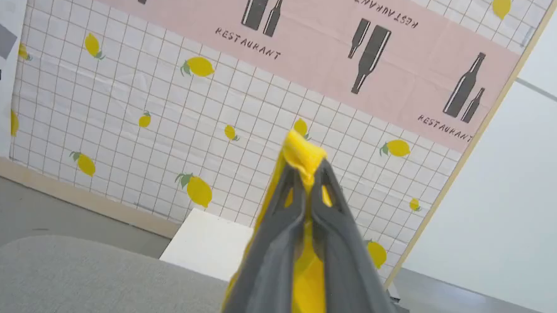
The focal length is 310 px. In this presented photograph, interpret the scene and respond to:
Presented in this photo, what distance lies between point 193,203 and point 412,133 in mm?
673

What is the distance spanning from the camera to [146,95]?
2.748ft

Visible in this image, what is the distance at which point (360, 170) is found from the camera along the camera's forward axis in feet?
2.893

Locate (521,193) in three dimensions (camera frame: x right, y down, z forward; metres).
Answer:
(0.855, 0.133, 1.026)

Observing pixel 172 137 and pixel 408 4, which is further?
pixel 172 137

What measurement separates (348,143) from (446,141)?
10.86 inches

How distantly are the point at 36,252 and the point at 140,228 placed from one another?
1.979ft

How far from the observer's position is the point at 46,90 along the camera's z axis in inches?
33.26

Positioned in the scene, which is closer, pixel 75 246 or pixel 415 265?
pixel 75 246

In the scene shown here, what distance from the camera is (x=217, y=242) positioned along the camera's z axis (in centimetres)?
86.0

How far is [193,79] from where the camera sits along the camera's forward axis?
81.6 centimetres

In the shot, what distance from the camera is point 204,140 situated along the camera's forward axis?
87.6cm

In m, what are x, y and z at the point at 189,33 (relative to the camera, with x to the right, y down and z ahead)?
(-0.224, -0.311, 0.774)

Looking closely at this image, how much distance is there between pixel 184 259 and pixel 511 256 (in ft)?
3.881

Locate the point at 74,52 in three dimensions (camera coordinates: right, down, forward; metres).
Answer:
(-0.530, -0.271, 0.804)

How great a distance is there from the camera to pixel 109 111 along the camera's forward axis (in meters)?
0.859

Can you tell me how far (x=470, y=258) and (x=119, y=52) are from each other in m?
1.356

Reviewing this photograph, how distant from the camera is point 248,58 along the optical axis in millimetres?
789

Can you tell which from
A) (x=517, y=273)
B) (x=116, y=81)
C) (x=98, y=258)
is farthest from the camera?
(x=517, y=273)

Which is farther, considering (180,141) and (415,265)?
(415,265)

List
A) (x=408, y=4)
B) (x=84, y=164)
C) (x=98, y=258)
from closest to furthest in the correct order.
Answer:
(x=98, y=258) → (x=408, y=4) → (x=84, y=164)

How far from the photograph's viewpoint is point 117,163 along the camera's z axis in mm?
918

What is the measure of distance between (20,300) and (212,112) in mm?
584
